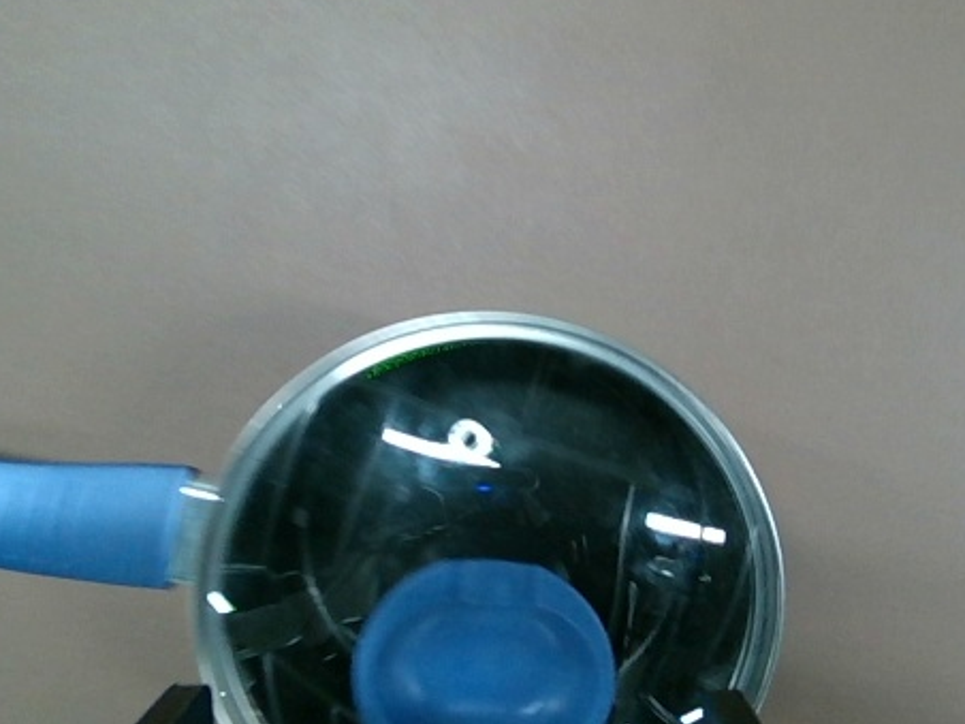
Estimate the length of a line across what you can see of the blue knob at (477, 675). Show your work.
Actual span: about 6.1 cm
Endpoints: (350, 667), (615, 684)
Apparent span = sqrt((615 - 350)^2 + (684 - 667)^2) = 266 px
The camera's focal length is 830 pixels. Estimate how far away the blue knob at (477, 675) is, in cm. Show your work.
Depth = focal length * actual span / apparent span = 830 * 6.1 / 266 = 19.0 cm
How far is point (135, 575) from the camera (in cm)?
24.9
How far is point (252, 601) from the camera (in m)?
0.225
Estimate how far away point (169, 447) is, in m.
0.322
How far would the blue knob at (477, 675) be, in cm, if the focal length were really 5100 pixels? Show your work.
Depth = focal length * actual span / apparent span = 5100 * 6.1 / 266 = 117.0 cm
